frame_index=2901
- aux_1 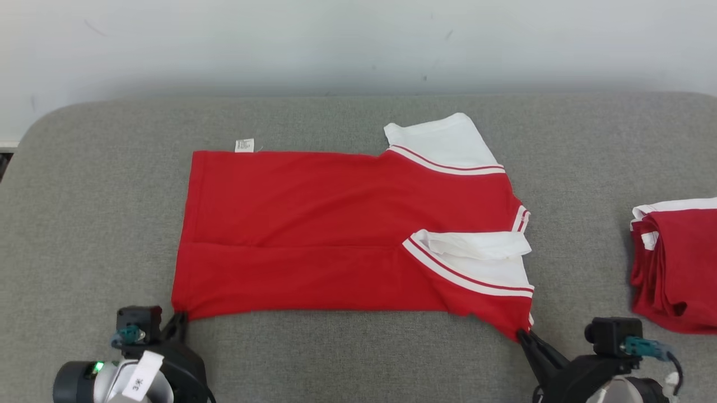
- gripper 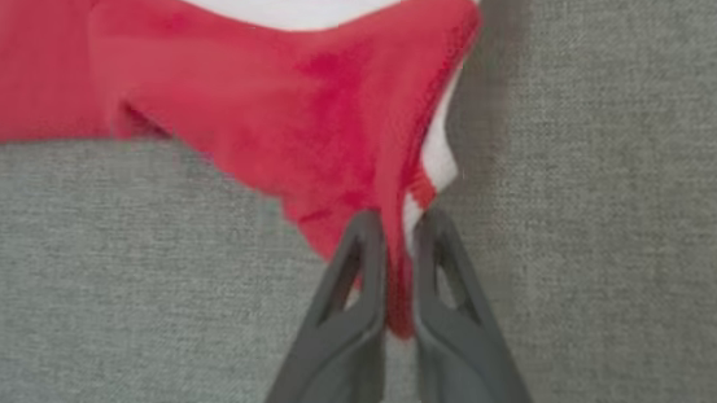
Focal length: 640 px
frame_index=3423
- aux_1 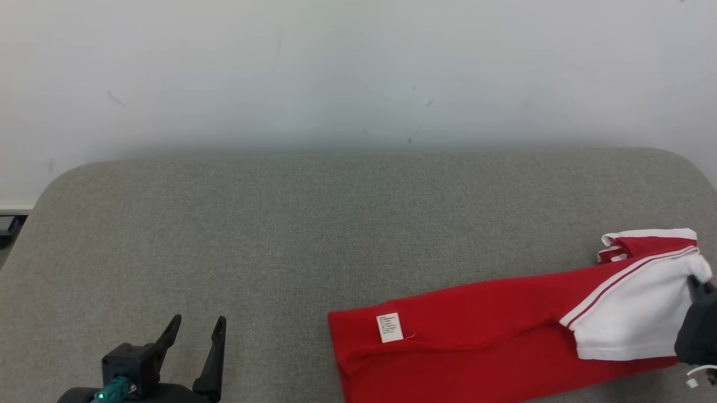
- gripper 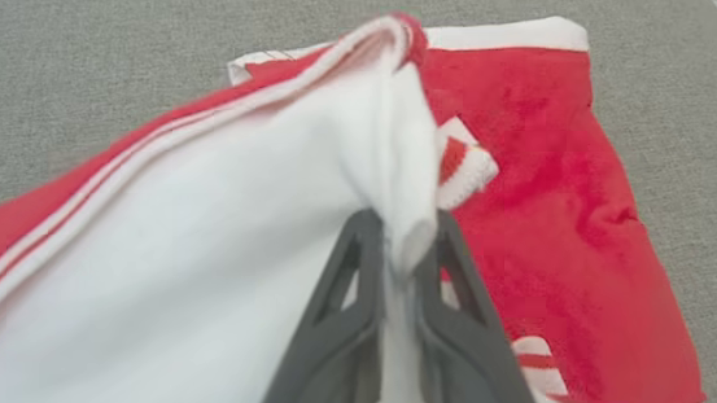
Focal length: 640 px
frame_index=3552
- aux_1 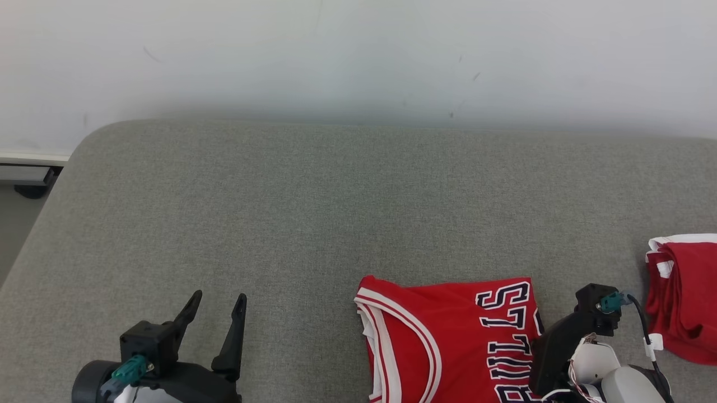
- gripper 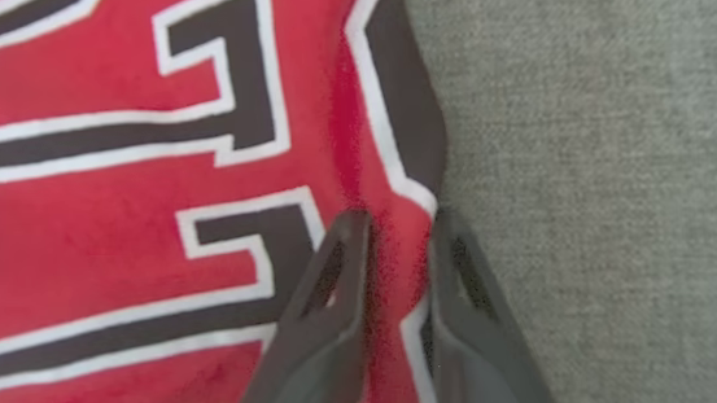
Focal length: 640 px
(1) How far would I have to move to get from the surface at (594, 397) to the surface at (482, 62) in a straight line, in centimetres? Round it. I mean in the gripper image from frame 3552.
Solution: approx. 5 cm
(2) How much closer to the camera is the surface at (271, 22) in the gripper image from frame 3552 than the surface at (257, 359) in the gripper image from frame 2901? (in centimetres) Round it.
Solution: 5 cm
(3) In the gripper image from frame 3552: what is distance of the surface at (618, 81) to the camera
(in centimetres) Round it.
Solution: approx. 9 cm
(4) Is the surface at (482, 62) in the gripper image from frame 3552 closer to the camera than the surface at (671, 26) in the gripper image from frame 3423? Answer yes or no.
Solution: yes
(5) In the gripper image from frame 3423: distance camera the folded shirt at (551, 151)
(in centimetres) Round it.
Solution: approx. 24 cm
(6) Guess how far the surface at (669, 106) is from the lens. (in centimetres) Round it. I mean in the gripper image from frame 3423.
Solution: approx. 29 cm
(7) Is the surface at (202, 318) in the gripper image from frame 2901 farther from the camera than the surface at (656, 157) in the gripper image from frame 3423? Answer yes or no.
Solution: no
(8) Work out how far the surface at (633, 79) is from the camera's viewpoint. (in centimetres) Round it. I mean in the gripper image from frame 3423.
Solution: approx. 30 cm
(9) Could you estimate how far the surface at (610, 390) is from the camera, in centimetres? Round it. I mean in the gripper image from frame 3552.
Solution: approx. 9 cm
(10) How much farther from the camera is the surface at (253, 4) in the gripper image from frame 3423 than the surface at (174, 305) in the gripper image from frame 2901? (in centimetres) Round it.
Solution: 17 cm
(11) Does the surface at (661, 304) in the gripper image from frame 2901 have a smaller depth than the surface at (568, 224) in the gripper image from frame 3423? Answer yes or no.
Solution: yes
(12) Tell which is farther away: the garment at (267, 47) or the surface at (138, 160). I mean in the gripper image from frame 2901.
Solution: the surface at (138, 160)
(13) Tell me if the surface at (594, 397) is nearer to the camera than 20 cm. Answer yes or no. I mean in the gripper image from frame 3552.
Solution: yes
